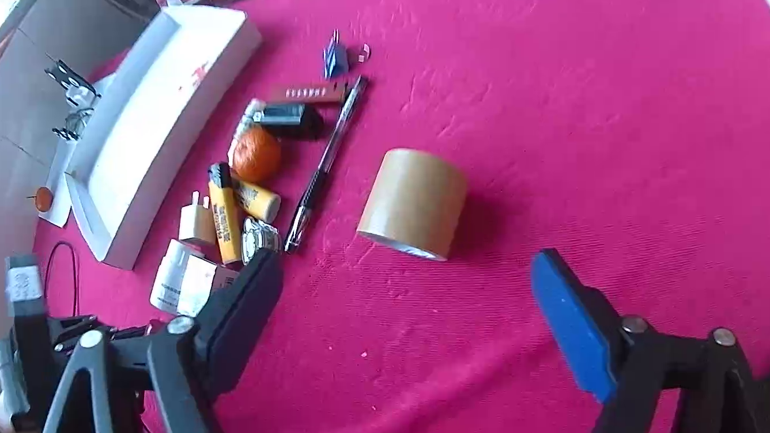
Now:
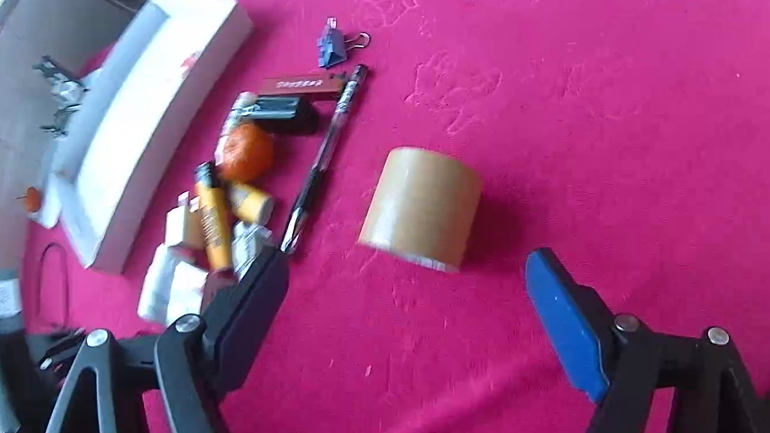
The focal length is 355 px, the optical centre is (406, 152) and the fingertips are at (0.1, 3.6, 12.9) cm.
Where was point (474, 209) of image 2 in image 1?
[462, 205]
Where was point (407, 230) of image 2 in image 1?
[400, 224]
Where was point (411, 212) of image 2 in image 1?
[404, 209]
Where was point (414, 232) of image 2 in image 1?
[406, 226]
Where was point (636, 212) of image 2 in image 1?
[622, 210]
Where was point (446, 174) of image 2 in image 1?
[437, 174]
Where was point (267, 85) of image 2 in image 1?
[276, 93]
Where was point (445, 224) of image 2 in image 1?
[436, 219]
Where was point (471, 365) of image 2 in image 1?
[459, 350]
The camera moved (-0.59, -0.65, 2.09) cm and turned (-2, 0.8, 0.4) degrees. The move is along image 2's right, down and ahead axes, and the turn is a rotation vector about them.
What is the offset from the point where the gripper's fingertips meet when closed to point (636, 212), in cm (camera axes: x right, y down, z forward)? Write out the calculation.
In image 1: (622, 210)
Lens distortion: too large to triangulate
Depth ≈ 16.6 cm
Right of the camera ≈ 12.8 cm
Down from the camera ≈ 3.3 cm
From the fingertips = (right, down, depth) − fingertips = (12.8, 3.3, 16.6) − (0.1, 3.6, 12.9) = (12.7, -0.3, 3.7) cm
Between the fingers? no
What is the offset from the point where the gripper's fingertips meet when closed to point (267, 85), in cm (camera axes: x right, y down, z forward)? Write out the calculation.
In image 1: (276, 93)
Lens distortion: small
Corrected for the turn = (276, 93) rotated by (2, -0.8, -0.4) degrees = (269, 81)
Parallax in y = 81 − 85 = -4 px, too small to triangulate
Depth ≈ 26.4 cm
Right of the camera ≈ -11.1 cm
Down from the camera ≈ -5.3 cm
From the fingertips = (right, down, depth) − fingertips = (-11.1, -5.3, 26.4) − (0.1, 3.6, 12.9) = (-11.2, -8.9, 13.5) cm
Between the fingers? no
